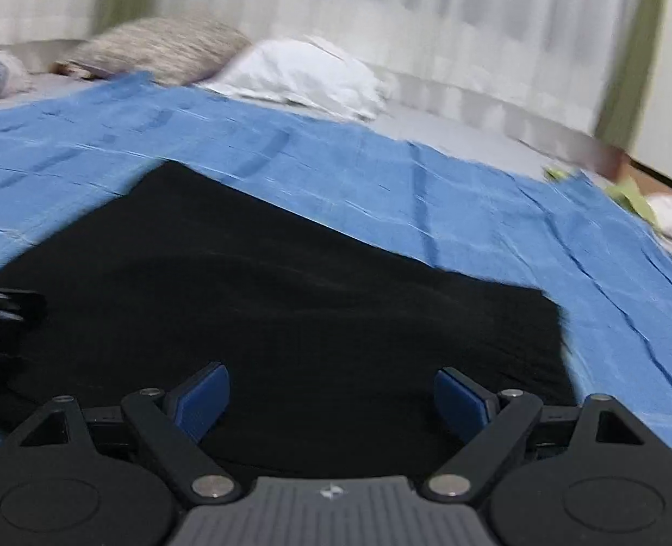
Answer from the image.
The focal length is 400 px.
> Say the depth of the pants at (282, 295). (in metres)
0.206 metres
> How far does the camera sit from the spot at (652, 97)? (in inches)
42.3 inches
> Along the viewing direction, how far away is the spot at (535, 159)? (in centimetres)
119.8 centimetres
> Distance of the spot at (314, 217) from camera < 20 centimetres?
no
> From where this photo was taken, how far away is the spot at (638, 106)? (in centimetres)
117.8 centimetres
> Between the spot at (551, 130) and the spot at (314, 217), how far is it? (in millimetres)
1582 millimetres
